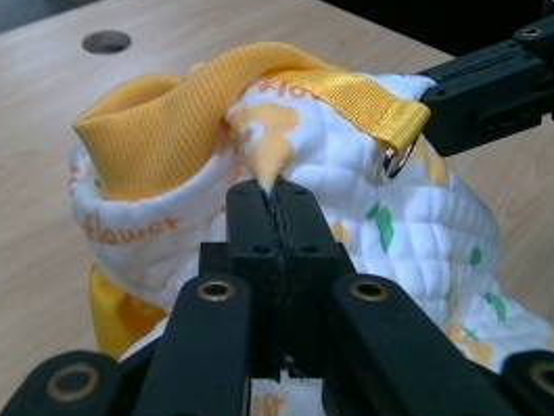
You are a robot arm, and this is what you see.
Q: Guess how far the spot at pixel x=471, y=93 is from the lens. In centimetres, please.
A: 14.3
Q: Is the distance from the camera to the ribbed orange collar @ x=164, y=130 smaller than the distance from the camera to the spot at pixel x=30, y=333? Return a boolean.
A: true
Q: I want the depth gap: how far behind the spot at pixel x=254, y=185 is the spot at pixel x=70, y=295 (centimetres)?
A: 14.9
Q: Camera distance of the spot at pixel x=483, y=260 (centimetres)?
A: 15.1
